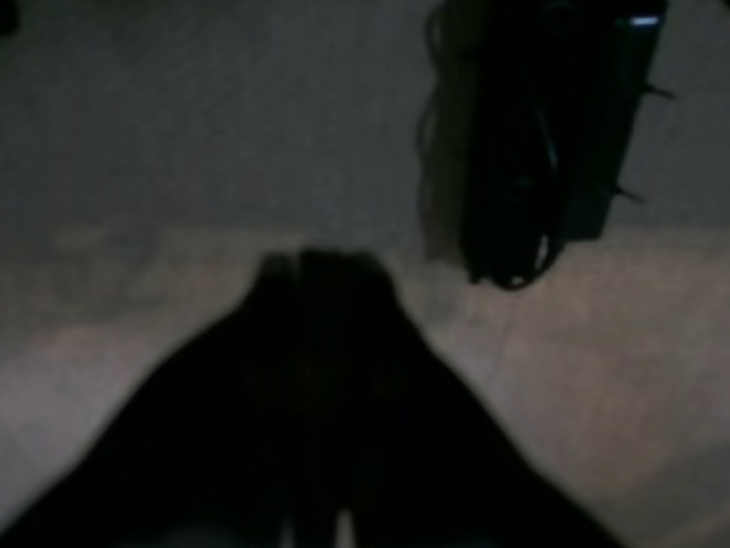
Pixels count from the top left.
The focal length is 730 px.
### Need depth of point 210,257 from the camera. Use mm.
Approx. 848 mm

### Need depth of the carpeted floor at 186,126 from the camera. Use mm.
Approx. 752 mm

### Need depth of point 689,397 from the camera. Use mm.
Approx. 1006 mm

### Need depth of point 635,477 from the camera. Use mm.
Approx. 1102 mm

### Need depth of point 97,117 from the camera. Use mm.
Approx. 743 mm

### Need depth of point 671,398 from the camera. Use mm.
Approx. 1004 mm

